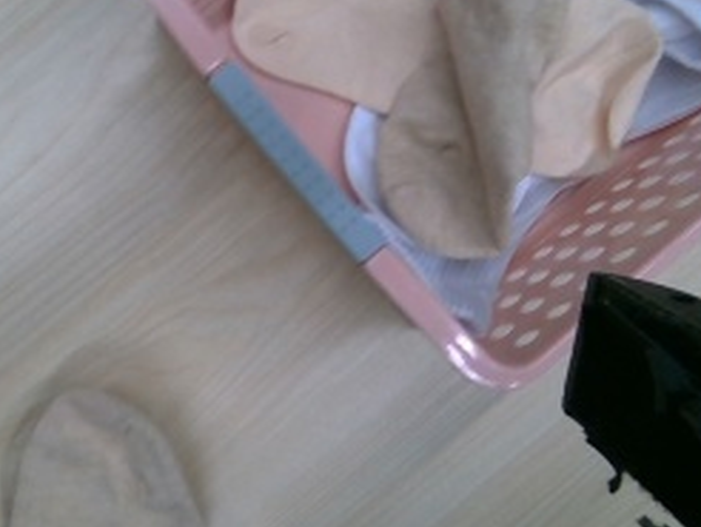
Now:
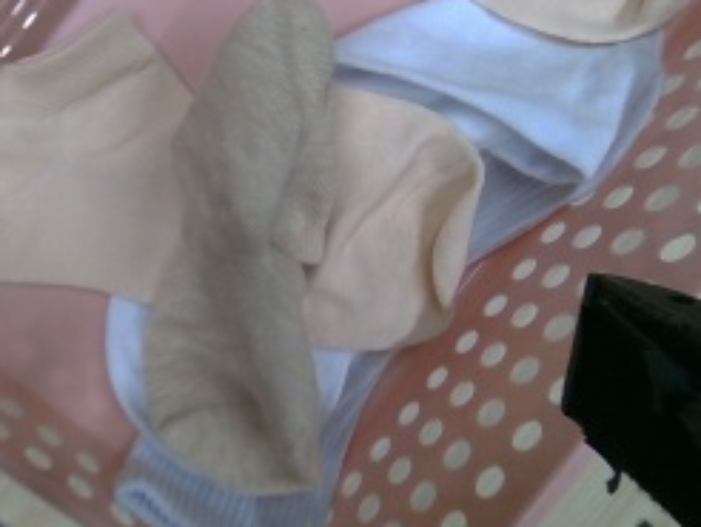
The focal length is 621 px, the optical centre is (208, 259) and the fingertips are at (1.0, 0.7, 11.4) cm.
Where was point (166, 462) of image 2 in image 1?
[384, 223]
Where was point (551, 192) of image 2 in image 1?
out of view
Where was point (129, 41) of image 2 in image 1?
out of view
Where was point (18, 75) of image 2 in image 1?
out of view
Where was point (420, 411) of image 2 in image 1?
[578, 231]
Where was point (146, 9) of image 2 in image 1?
out of view
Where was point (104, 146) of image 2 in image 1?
out of view
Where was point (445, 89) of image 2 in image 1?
out of view
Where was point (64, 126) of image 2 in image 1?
out of view
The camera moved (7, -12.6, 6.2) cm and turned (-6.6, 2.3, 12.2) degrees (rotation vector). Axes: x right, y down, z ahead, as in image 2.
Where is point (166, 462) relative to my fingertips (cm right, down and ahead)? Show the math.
Match in image 1: (384, 223)
Lens distortion: small
Without the rotation = (384, 223) rotated by (6.6, -2.3, -12.2) degrees = (341, 117)
Parallax in y = 117 − 462 = -345 px
Pixels from centre = 117 − 259 = -142 px
Depth = (focal length × move down − pixels from centre × move ahead) ÷ parallax = (621 × (-12.6) − (-142) × 6.2) ÷ (-345) = (-7824.6 − (-880.4)) ÷ (-345) = -6944.2 ÷ (-345) = 20.1 cm
Right of the camera = (x − centre x) × depth ÷ focal length = (166 − 208) × 20.1 ÷ 621 = -1.4 cm
Down from the camera = (y − centre y) × depth ÷ focal length = (462 − 259) × 20.1 ÷ 621 = 6.6 cm
From the fingertips = (right, down, depth) − fingertips = (-1.4, 6.6, 20.1) − (1.0, 0.7, 11.4) = (-2.4, 5.9, 8.7) cm
Would the fingertips close on that exact spot? no
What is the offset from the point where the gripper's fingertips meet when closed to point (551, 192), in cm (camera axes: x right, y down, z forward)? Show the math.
Match in image 1: out of view, so can't triangulate
Depth by eye ≈ 20.1 cm
Right of the camera = (x − centre x) × depth ÷ focal length = (551 − 208) × 20.1 ÷ 621 = 11.1 cm
Down from the camera = (y − centre y) × depth ÷ focal length = (192 − 259) × 20.1 ÷ 621 = -2.2 cm
From the fingertips = (right, down, depth) − fingertips = (11.1, -2.2, 20.1) − (1.0, 0.7, 11.4) = (10.1, -2.9, 8.7) cm
Would the fingertips close on that exact spot? no
